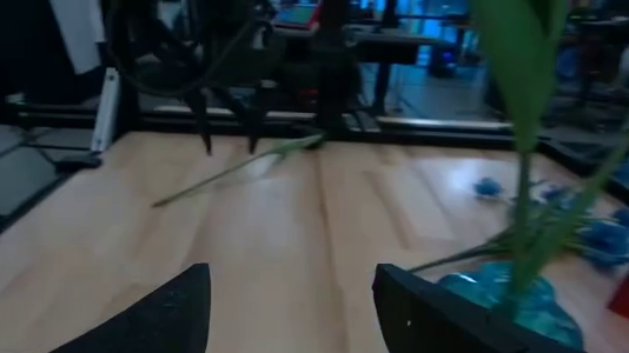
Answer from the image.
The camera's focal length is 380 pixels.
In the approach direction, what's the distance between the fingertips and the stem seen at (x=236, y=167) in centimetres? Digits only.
43.2
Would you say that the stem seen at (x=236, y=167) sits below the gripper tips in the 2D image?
no
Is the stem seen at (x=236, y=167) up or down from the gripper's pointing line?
down
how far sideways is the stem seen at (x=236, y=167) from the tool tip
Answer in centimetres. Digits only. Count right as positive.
-4.6
